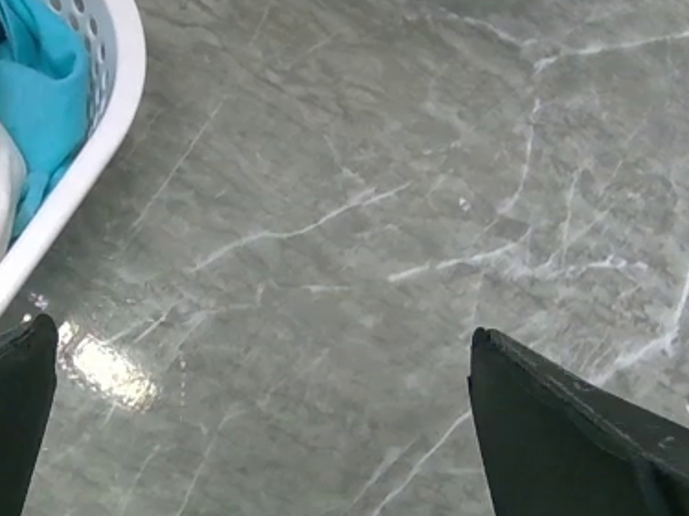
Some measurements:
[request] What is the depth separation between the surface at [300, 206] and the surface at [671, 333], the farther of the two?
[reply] Approximately 63 mm.
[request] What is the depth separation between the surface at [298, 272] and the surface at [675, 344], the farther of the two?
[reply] Approximately 72 mm.
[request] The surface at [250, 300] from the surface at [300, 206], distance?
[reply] Best guess: 57 mm.
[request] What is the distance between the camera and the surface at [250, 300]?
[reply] 345 mm or so.
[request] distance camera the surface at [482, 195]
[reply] It's 411 mm away.
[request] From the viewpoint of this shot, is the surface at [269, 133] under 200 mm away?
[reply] no
